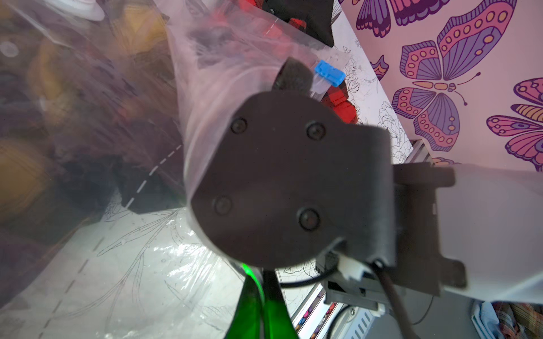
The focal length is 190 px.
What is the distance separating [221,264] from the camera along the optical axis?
0.244 metres

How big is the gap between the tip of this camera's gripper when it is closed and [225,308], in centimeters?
19.1

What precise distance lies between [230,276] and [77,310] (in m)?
0.150

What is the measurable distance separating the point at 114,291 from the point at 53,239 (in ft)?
0.248

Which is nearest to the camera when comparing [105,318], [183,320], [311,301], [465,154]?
[105,318]

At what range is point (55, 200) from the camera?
0.188 m

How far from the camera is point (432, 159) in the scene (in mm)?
511

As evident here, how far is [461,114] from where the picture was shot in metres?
0.423

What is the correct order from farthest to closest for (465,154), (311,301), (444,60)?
(465,154), (444,60), (311,301)

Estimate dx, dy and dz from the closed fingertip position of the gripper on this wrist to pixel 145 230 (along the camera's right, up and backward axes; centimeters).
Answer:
(-13.5, -1.8, -12.1)

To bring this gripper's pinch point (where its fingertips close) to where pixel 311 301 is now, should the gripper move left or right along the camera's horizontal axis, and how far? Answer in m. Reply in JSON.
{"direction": "right", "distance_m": 0.072}

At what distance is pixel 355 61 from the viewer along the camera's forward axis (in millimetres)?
446

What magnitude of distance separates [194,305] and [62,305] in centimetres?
12.2

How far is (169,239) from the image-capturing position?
0.225m

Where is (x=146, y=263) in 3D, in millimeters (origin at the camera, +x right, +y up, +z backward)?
(-131, -102, -212)

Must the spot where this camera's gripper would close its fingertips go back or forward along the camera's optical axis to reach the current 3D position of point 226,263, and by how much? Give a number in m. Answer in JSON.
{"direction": "forward", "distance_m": 0.152}

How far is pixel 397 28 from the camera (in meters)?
0.433

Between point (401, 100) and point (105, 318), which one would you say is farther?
point (401, 100)

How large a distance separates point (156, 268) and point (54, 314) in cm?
8.5

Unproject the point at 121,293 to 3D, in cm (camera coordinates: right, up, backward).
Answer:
(-14.9, -12.5, -19.8)

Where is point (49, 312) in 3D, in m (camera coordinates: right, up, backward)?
(-0.198, -0.127, -0.175)

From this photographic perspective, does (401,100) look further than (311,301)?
Yes

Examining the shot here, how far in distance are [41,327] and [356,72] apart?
60.1 centimetres

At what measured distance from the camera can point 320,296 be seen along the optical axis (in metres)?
0.299

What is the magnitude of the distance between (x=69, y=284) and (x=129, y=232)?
0.062 meters

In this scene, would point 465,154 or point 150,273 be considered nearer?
point 150,273

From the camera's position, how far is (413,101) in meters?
0.476
